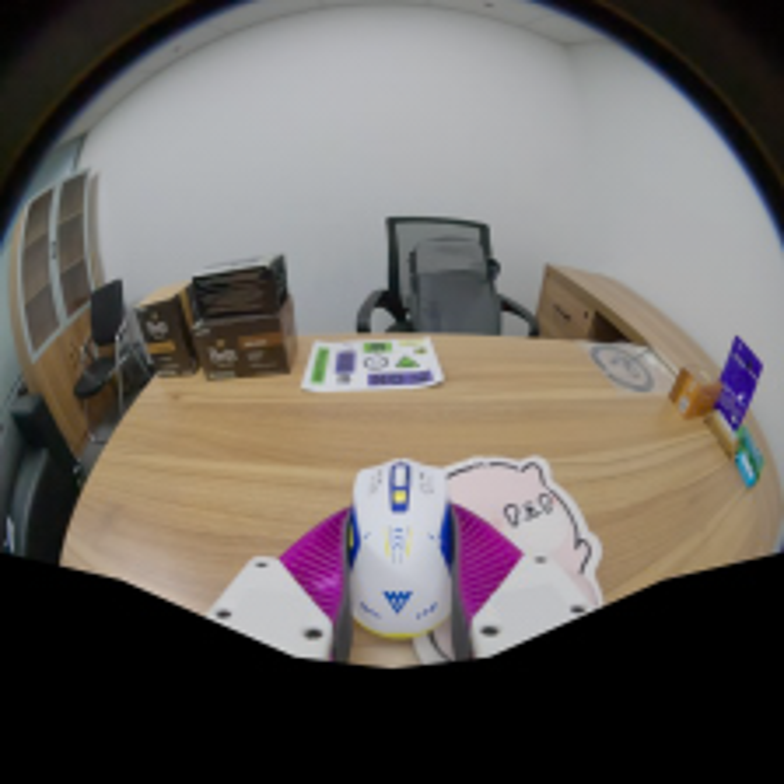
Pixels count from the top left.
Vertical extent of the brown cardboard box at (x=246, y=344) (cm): 9.5
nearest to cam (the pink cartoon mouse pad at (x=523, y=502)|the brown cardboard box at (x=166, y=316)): pink cartoon mouse pad
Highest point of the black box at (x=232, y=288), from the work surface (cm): 17.1
